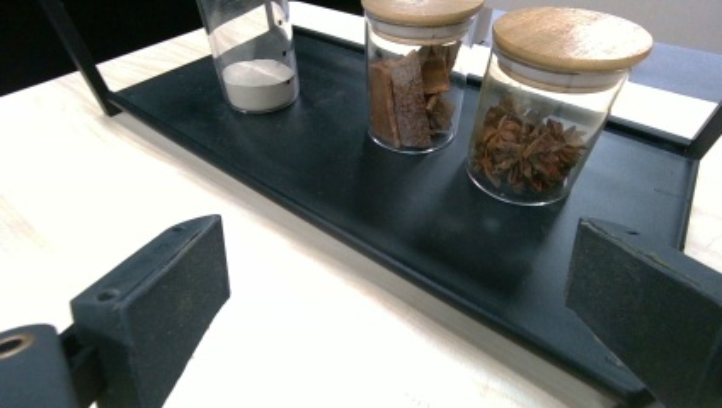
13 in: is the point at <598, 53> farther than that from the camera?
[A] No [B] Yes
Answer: A
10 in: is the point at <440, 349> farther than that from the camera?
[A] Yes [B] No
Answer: B
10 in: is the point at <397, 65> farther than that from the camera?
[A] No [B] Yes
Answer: A
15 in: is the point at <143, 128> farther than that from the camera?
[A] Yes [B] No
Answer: B
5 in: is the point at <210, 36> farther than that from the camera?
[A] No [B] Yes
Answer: B
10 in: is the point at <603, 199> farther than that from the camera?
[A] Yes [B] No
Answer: B
